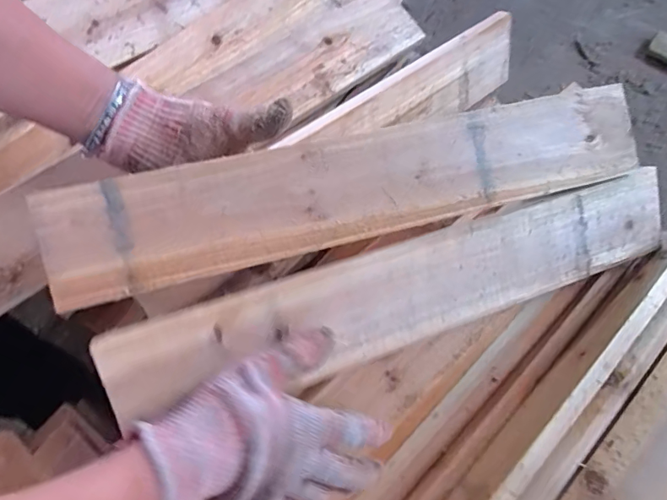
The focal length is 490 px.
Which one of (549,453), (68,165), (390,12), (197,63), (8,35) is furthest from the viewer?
(390,12)

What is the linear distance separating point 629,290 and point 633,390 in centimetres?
9.2

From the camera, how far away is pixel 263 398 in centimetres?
32.5

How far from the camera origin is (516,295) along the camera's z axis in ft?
1.422

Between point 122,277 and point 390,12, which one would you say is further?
point 390,12

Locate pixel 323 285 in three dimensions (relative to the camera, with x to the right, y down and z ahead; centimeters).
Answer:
(-0.7, 2.7, 37.6)

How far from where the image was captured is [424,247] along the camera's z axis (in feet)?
1.303

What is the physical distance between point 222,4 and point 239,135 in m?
0.276

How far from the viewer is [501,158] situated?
41.5cm

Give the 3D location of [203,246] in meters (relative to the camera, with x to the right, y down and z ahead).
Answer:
(-0.095, -0.003, 0.359)

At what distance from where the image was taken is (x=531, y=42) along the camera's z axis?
3.523 ft

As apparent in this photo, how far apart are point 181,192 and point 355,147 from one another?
0.452 ft

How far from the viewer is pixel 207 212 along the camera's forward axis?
0.361 meters

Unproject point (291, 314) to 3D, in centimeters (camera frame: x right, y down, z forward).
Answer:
(-3.2, 4.9, 37.2)

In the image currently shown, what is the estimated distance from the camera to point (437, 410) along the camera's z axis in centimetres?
46.1

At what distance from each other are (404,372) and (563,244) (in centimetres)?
18.5

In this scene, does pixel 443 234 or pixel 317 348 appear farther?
pixel 443 234

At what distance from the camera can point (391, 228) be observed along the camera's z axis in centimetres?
39.4

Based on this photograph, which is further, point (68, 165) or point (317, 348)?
point (68, 165)

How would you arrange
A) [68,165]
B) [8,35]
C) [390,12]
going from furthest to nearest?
[390,12]
[68,165]
[8,35]

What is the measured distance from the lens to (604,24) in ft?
3.524

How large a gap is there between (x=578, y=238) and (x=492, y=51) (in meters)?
0.254

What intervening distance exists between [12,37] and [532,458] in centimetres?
49.0
